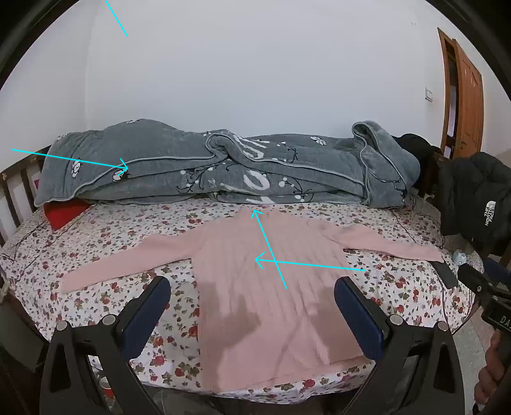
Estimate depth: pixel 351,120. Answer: 87.4 centimeters
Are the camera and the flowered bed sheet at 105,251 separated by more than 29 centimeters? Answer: yes
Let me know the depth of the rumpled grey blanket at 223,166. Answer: 67.2 centimeters
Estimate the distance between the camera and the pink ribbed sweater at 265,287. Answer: 37.1 centimeters
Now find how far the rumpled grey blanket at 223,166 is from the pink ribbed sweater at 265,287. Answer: 46.1 centimeters
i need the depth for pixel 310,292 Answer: 35.6 centimeters
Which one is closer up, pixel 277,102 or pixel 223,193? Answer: pixel 223,193
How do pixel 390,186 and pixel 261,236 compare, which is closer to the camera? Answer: pixel 261,236
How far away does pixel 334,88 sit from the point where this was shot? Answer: 78.5 centimeters
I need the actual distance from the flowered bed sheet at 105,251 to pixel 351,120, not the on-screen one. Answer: 123.6 centimeters
